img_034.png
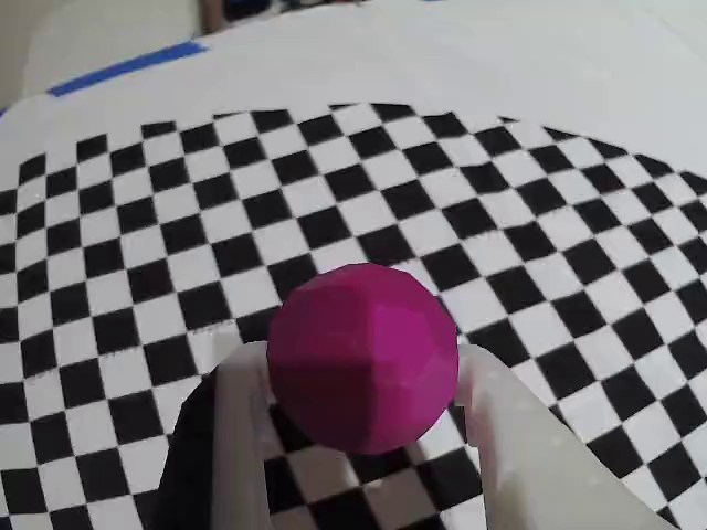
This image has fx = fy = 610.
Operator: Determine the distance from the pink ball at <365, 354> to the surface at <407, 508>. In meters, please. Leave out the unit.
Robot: 0.111
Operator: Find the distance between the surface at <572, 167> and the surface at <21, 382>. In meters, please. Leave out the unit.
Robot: 0.284
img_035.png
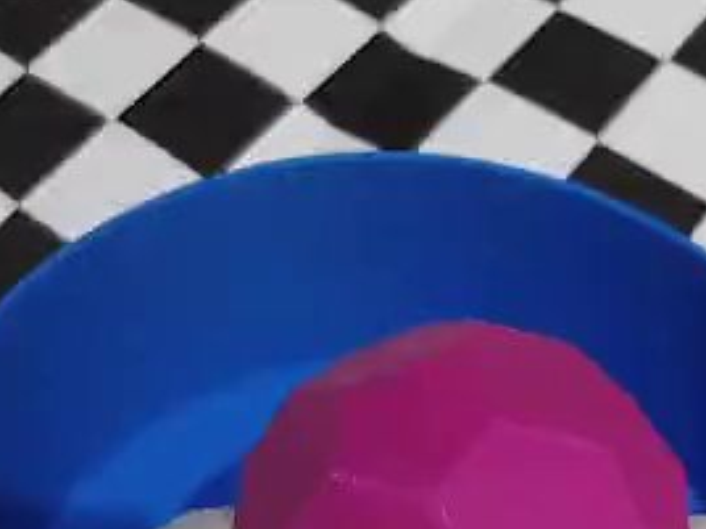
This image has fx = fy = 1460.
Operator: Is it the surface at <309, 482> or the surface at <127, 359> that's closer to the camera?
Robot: surface at <309, 482>
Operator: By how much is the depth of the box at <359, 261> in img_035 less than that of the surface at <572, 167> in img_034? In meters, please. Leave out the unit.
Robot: 0.126
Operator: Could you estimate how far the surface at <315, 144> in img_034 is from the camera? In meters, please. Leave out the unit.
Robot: 0.295
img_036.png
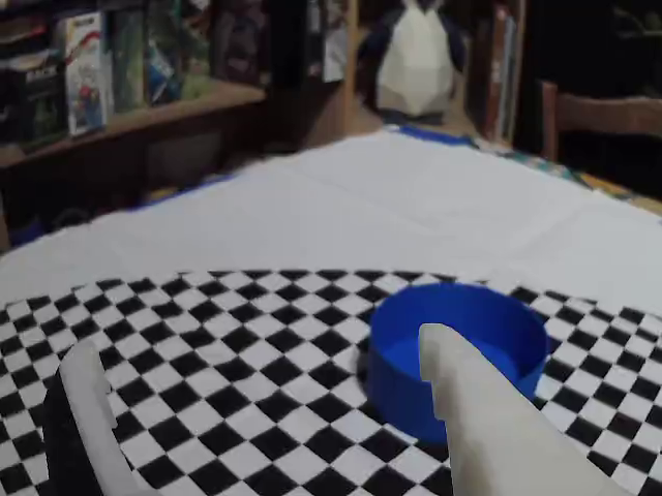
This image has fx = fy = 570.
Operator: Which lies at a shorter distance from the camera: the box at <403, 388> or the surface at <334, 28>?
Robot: box at <403, 388>
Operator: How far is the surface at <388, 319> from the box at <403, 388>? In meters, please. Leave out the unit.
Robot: 0.068
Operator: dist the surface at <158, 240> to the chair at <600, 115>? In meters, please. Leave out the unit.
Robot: 0.622
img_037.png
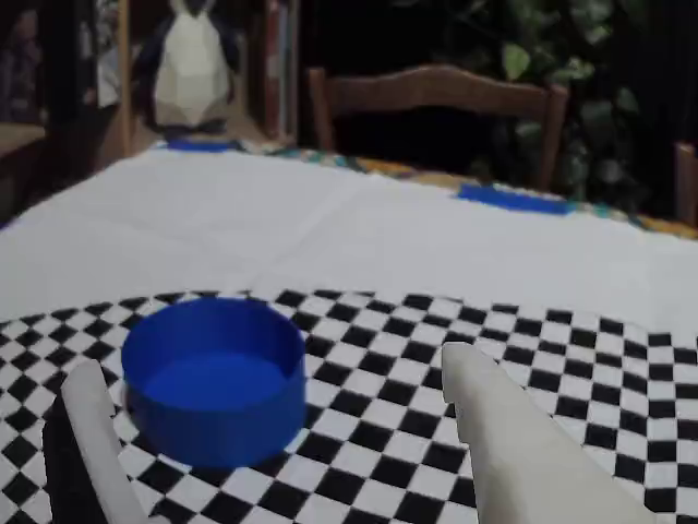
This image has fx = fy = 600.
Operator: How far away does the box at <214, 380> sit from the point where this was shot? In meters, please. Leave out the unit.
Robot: 0.329
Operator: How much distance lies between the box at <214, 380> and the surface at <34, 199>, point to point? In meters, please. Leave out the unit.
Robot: 1.167
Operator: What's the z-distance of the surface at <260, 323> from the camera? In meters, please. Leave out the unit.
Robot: 0.340
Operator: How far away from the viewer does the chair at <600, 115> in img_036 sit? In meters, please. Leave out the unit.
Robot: 0.750
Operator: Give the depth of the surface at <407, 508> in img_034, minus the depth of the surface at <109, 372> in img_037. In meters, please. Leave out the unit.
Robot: -0.129
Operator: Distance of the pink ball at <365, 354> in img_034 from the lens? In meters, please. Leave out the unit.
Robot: 0.106
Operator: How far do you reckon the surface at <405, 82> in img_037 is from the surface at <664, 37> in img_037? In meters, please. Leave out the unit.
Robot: 0.487
